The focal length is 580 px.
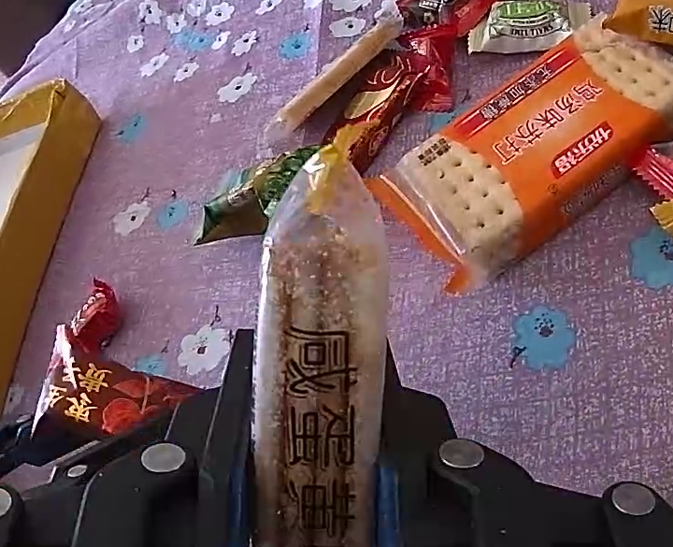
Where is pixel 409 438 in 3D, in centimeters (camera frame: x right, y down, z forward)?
(1.2, 2.6, 8.9)

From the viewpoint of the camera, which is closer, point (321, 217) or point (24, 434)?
point (321, 217)

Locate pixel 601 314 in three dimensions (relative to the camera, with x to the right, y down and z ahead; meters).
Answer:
(0.085, 0.015, 0.170)

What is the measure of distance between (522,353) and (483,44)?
0.441 feet

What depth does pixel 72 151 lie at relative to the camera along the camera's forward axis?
0.352 metres

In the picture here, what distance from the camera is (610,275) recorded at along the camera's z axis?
17.4 centimetres

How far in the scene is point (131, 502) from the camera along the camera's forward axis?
0.070 meters

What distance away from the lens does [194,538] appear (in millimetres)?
71

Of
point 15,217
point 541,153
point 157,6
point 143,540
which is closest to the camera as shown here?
point 143,540

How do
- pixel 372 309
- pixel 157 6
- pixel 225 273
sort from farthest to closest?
pixel 157 6
pixel 225 273
pixel 372 309

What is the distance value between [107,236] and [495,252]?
0.222 m

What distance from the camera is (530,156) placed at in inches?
7.31

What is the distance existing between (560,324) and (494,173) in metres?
0.056

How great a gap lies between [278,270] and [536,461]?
0.116m

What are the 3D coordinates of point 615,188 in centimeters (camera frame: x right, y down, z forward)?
(9.9, -2.7, 18.5)

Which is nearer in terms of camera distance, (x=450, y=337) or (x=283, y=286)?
(x=283, y=286)

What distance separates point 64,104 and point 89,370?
22.7cm

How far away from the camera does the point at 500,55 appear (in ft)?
0.791

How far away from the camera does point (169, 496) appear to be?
0.249 feet

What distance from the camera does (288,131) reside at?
0.256 meters

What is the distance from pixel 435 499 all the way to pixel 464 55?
0.222 metres

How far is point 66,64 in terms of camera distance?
0.457 metres

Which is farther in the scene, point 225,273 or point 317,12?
point 317,12
